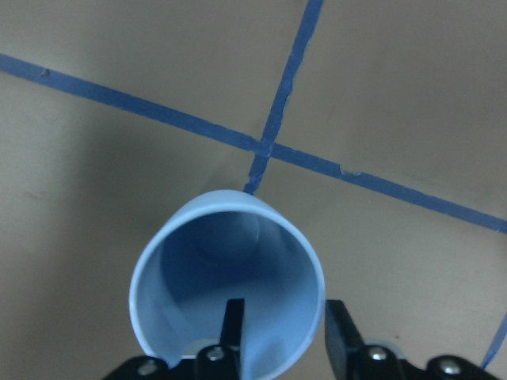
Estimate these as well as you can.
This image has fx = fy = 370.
[request] Along the line the hand is pointing, how far ahead of the fingertips does the cup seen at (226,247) lie?
A: 6.0 cm
B: 13.0 cm
C: 8.8 cm
[reply] C: 8.8 cm
[request] Would you need to slide right to line up with the cup?
A: Yes
B: No
[reply] B: No
